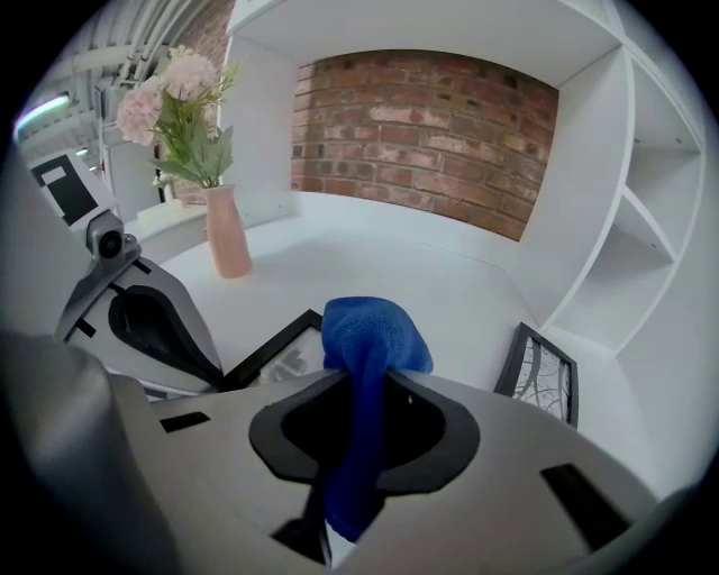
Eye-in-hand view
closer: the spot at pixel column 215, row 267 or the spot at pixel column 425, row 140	the spot at pixel column 215, row 267
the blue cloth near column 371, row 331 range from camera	0.105 m
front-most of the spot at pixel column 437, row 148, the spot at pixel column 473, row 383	the spot at pixel column 473, row 383
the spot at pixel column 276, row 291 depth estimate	0.212 m
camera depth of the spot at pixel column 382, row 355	0.097 m
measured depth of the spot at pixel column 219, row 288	0.198 m
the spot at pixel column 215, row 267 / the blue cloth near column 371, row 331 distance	0.307 m
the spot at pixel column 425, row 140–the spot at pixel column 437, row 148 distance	0.040 m
